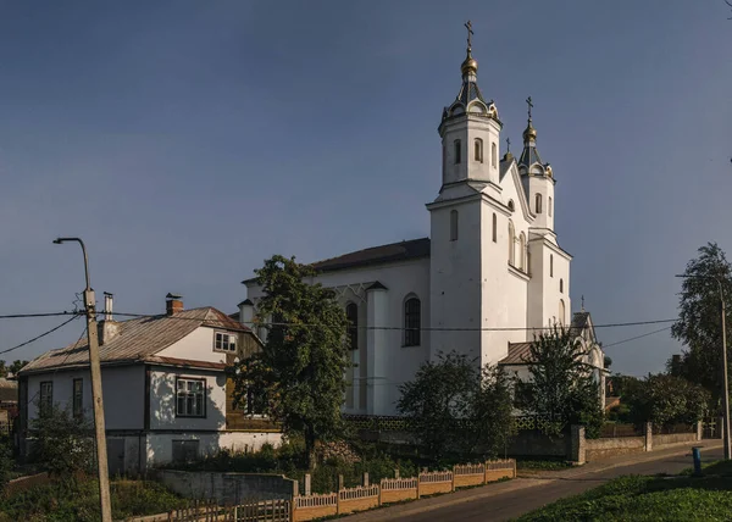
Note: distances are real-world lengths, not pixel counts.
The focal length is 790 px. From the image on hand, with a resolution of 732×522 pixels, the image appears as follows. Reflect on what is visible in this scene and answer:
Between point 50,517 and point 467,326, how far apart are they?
23836 mm

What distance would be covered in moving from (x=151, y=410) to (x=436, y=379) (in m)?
11.9

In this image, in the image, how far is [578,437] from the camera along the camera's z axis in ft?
116

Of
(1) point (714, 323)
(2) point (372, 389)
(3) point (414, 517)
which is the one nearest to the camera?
(3) point (414, 517)

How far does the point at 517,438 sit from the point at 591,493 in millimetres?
18288

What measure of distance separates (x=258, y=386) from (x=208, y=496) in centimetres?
460

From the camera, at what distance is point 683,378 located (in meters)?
53.7

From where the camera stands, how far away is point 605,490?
61.8 ft

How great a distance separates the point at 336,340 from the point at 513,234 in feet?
67.1

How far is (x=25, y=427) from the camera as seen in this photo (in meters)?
38.6

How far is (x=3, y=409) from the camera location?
200ft

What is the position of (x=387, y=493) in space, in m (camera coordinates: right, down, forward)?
(0.71, 7.70, 26.03)

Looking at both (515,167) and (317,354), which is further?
(515,167)

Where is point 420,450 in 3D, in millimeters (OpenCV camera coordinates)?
(2482, 8673, 35906)

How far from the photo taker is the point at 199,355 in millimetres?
34188

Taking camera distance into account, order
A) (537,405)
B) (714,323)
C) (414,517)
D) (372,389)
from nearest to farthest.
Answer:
(414,517)
(537,405)
(372,389)
(714,323)

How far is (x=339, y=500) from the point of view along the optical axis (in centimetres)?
2416

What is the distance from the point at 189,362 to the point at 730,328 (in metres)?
40.4

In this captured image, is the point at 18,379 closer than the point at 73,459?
No

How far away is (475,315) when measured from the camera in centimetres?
4206

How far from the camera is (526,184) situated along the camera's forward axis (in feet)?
176

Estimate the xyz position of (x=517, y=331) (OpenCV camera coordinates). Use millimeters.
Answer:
(8921, 4120, 46125)

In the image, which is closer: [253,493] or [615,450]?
[253,493]
